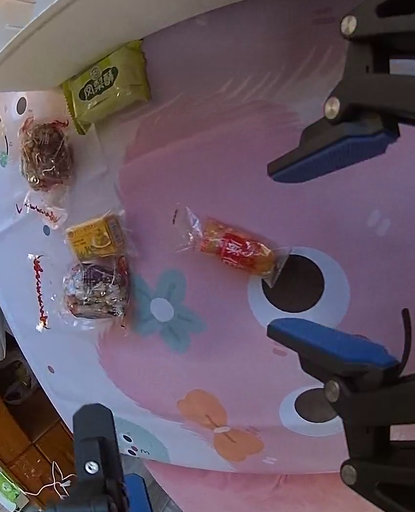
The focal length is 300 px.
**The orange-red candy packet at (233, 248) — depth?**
around 17.6cm

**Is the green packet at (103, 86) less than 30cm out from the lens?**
yes

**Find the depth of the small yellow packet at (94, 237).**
around 21.2cm

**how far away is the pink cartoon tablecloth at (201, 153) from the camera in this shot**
around 18.2cm

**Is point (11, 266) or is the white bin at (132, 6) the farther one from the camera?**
point (11, 266)

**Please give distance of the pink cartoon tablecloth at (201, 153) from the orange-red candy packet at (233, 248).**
around 6.3cm

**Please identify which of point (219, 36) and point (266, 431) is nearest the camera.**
point (219, 36)

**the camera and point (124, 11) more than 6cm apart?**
yes

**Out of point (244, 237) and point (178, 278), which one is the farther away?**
point (178, 278)

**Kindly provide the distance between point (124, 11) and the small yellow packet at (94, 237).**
around 15.7cm

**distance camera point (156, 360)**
around 25.4cm

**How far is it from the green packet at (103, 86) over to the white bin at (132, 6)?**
around 6.7cm

